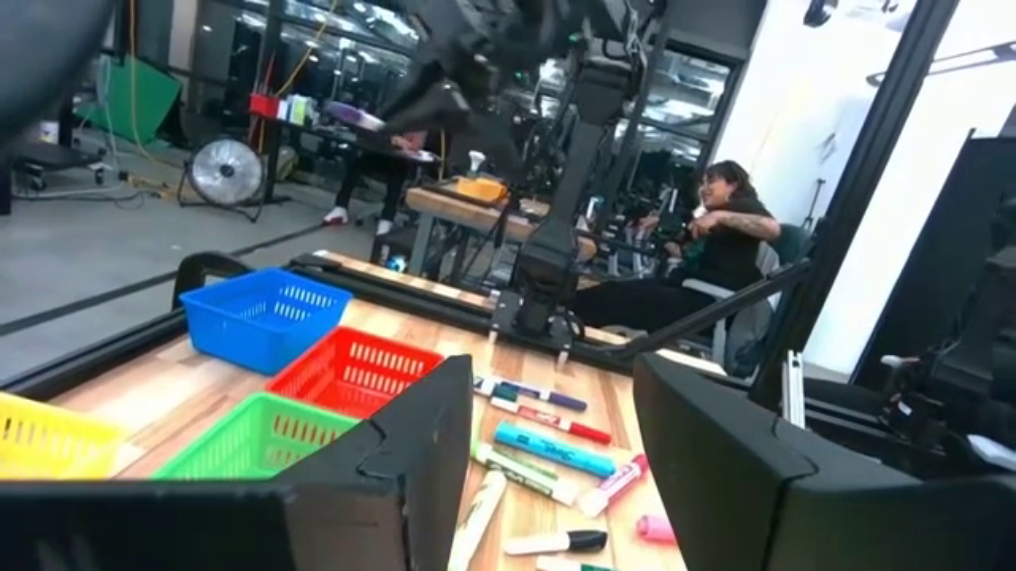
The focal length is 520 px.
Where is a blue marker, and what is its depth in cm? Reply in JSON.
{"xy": [516, 436], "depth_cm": 50.6}
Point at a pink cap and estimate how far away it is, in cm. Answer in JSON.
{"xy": [654, 528], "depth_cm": 43.4}
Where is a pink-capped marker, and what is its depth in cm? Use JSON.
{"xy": [597, 498], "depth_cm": 44.9}
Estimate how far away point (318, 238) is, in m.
3.850
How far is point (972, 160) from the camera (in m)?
2.565
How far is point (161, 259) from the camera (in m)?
2.844
